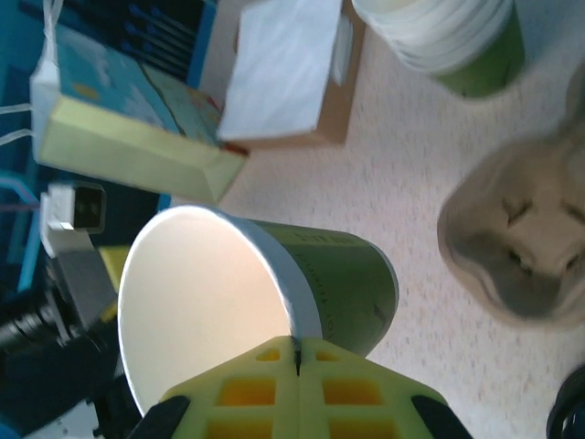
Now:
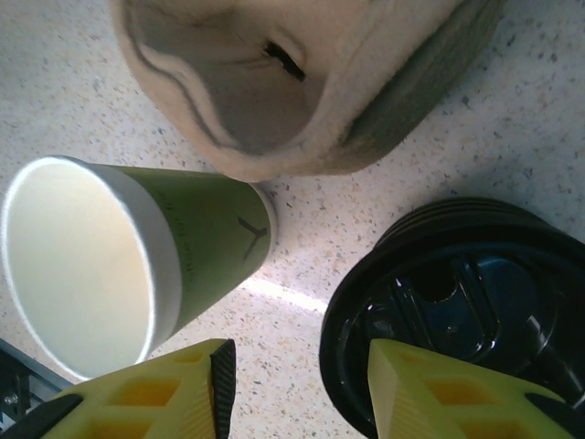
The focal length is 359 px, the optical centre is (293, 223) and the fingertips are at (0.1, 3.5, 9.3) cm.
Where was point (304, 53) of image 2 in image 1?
[534, 262]
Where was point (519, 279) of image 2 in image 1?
out of view
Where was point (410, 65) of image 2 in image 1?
out of view
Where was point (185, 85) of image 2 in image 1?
[480, 276]
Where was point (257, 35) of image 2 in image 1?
[502, 245]
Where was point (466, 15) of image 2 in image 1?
out of view
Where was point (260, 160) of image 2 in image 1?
[526, 321]
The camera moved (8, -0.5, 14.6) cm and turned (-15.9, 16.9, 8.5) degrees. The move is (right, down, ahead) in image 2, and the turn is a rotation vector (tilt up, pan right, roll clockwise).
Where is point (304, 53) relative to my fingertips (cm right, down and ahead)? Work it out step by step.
Same point in image 1: (534, 262)
Lens distortion: small
Without the rotation = (534, 262) rotated by (15.9, -16.9, -8.5) degrees = (401, 138)
Disparity in x = 401 - 304 = 97 px
Pixels from centre = 401 - 293 = 108 px
Depth = (focal length * move right - pixels from centre * move ahead) / disparity = (359 * 8 - 108 * 14.6) / 97 = (2872 - 1576.8) / 97 = 1295.2 / 97 = 13.4 cm
Right of the camera = (x - centre x) * depth / focal length = (304 - 293) * 13.4 / 359 = 0.4 cm
Down from the camera = (y - centre y) * depth / focal length = (53 - 223) * 13.4 / 359 = -6.3 cm
Offset = (right, down, depth) - fingertips = (0.4, -6.3, 13.4) - (0.1, 3.5, 9.3) = (0.3, -9.8, 4.1) cm
If I closed now, would that point be between the fingertips? no
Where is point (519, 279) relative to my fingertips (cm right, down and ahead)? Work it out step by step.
Same point in image 1: out of view, so can't triangulate
Estimated depth ≈ 12.2 cm
Right of the camera = (x - centre x) * depth / focal length = (519 - 293) * 12.2 / 359 = 7.7 cm
Down from the camera = (y - centre y) * depth / focal length = (279 - 223) * 12.2 / 359 = 1.9 cm
Offset = (right, down, depth) - fingertips = (7.7, 1.9, 12.2) - (0.1, 3.5, 9.3) = (7.6, -1.6, 2.9) cm
If I closed now, would that point be between the fingertips? no
